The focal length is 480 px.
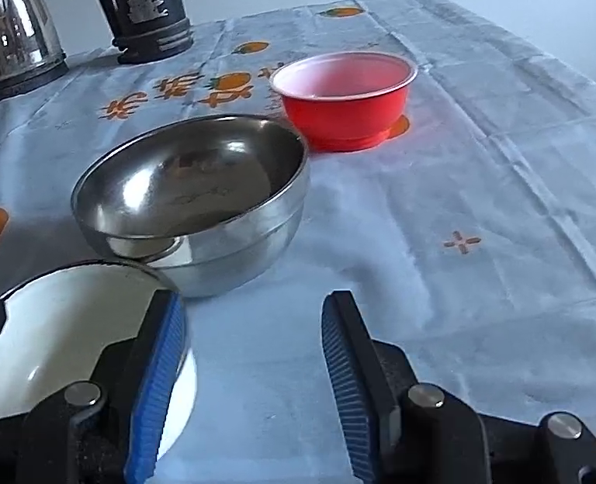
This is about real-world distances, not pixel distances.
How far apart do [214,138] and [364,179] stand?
0.107 meters

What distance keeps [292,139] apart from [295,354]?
11.4 centimetres

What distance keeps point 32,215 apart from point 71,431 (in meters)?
0.334

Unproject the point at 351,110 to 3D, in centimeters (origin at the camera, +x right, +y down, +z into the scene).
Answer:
(3.8, -9.0, 32.0)

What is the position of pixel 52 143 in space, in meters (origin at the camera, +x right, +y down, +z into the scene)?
(-0.269, -0.104, 0.467)

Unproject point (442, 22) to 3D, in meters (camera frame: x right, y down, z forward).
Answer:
(0.223, -0.317, 0.634)

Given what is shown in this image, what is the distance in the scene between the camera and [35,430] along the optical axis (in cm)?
6.5

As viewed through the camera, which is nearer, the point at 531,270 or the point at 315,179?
the point at 531,270

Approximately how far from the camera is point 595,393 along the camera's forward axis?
16.9cm

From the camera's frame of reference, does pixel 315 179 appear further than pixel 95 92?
No

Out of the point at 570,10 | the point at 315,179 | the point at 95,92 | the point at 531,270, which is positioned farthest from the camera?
the point at 570,10

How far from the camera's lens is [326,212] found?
0.985 ft

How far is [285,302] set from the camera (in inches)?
9.52

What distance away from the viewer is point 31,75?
692mm

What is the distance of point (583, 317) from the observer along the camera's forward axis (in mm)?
201

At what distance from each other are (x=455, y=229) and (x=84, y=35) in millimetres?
2117

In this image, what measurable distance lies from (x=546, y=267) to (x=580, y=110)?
0.715ft

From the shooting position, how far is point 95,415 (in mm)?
73

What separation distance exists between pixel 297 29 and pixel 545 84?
0.430m

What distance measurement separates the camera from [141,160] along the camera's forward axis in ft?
0.920

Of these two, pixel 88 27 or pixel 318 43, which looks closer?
pixel 318 43

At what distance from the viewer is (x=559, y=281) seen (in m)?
0.223

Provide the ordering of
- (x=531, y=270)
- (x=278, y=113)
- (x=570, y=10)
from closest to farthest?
(x=531, y=270), (x=278, y=113), (x=570, y=10)
